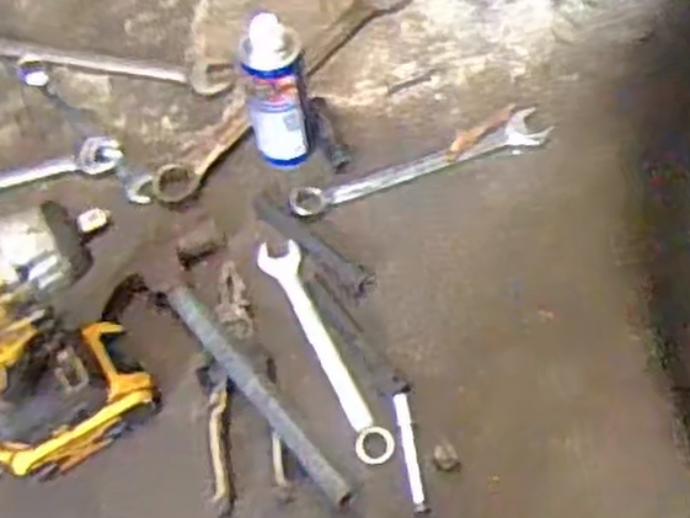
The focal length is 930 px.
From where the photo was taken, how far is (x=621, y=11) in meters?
0.947

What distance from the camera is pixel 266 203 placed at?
33.11 inches

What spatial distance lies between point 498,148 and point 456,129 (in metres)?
0.044

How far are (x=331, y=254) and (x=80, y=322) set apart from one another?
21.0 cm

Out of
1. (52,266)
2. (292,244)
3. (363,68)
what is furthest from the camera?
(363,68)

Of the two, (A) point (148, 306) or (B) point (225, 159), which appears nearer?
(A) point (148, 306)

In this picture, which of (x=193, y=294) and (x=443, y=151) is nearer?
(x=193, y=294)

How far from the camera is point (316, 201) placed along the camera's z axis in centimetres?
83.3

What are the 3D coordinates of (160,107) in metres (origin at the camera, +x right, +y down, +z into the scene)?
(-0.175, -0.145, 0.905)

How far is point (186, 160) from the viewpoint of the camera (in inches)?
34.27

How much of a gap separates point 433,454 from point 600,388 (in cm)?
14.4

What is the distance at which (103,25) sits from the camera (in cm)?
96.9

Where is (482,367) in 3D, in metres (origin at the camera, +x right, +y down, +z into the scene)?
(0.109, 0.086, 0.733)

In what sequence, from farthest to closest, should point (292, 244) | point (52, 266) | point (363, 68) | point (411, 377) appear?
point (363, 68), point (292, 244), point (411, 377), point (52, 266)

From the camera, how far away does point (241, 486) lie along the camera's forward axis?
698 millimetres

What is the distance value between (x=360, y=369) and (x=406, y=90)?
298 mm

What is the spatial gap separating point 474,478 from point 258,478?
0.521 feet

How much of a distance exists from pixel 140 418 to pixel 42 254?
0.691ft

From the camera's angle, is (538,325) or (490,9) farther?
(490,9)

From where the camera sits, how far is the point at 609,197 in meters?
0.816

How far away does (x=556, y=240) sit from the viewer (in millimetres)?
797

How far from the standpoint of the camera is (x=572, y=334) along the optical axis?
74.5 cm

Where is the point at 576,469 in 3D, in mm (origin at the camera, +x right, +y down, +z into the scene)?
(174, 158, 693)
